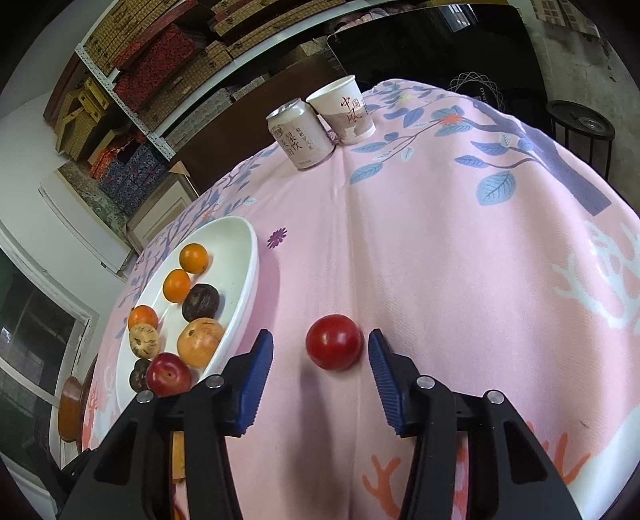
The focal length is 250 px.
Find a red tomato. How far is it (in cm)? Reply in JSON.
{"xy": [334, 340], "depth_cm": 12.0}
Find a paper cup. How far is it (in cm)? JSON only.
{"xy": [339, 102], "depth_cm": 24.6}
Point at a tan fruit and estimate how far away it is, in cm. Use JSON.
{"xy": [199, 342], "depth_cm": 15.7}
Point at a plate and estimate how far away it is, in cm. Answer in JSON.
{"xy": [230, 239], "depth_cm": 26.4}
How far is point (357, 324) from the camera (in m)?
0.143
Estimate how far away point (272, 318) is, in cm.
18.5
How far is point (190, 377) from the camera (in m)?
0.164
